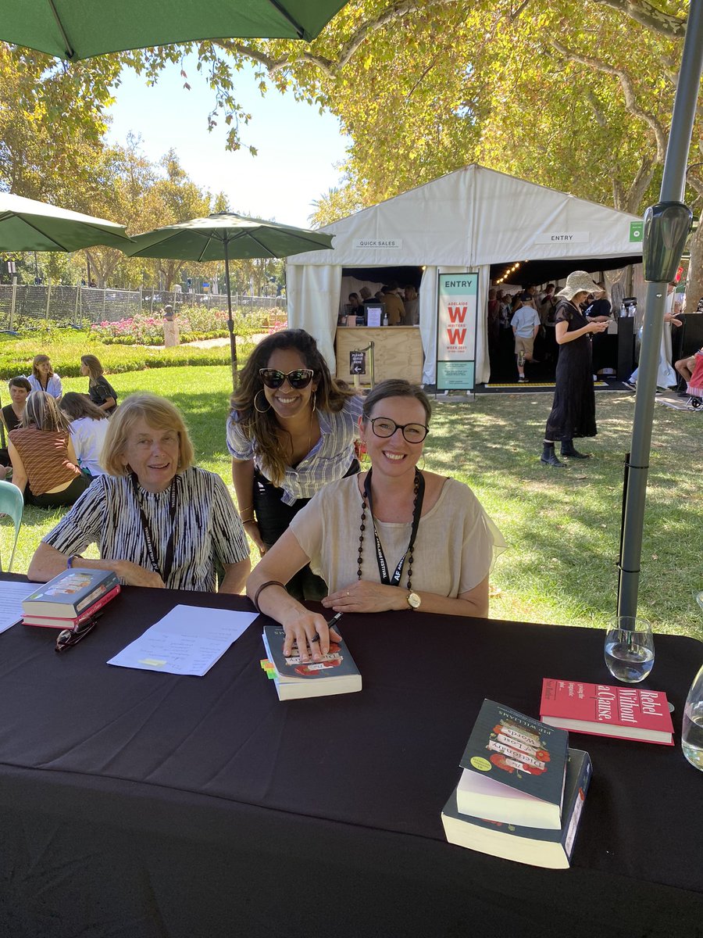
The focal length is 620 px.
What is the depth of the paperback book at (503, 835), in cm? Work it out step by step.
Opposite edges: (442, 810), (583, 810)
Actual size ~ 23.0 cm
Apparent size = 583 - 442 = 141 px
Depth = focal length * actual size / apparent size = 620 * 23.0 / 141 = 101.1 cm
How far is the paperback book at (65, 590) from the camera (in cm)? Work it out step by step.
Opposite edges: (35, 617), (108, 570)
Actual size ~ 26.3 cm
Apparent size = sqrt((108 - 35)**2 + (617 - 570)**2) = 87 px
Depth = focal length * actual size / apparent size = 620 * 26.3 / 87 = 187.4 cm
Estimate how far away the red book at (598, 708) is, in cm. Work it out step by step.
Opposite edges: (540, 703), (672, 720)
Actual size ~ 28.9 cm
Apparent size = sqrt((672 - 540)**2 + (720 - 703)**2) = 133 px
Depth = focal length * actual size / apparent size = 620 * 28.9 / 133 = 134.7 cm
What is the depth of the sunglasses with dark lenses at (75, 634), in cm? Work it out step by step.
Opposite edges: (55, 644), (100, 617)
Actual size ~ 14.9 cm
Apparent size = sqrt((100 - 55)**2 + (644 - 617)**2) = 52 px
Depth = focal length * actual size / apparent size = 620 * 14.9 / 52 = 177.7 cm
